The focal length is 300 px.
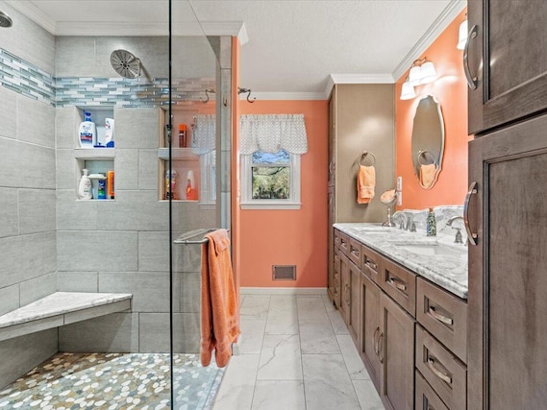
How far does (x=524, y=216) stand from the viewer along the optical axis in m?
0.60

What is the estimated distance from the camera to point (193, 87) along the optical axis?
1.61 m

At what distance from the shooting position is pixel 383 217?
322 centimetres

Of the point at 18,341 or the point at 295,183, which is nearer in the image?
the point at 18,341

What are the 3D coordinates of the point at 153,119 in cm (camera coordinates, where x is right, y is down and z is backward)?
(-82, -59, -209)

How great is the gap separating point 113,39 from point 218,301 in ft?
6.22

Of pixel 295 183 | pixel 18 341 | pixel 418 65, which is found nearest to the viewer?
pixel 18 341

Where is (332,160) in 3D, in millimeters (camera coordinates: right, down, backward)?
(666, -499, -3381)

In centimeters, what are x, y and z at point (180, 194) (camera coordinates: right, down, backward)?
(-45, -5, -149)

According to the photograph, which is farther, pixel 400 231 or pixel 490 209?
pixel 400 231

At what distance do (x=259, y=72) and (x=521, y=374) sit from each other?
3.10 metres

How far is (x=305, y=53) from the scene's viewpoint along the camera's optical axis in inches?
105

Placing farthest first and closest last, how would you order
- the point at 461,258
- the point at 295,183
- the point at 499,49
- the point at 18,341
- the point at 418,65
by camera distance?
the point at 295,183 → the point at 418,65 → the point at 18,341 → the point at 461,258 → the point at 499,49

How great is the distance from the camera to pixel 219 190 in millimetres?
2084

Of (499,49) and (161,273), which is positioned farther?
(161,273)

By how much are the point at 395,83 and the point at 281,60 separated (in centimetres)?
127

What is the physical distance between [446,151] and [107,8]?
8.13 feet

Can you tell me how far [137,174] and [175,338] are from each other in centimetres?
119

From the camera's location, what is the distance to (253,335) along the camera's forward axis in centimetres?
257

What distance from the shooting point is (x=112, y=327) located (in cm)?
214

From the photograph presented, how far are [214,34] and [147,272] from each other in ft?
5.93

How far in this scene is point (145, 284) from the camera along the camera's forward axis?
2.13 meters

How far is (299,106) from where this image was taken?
3727mm
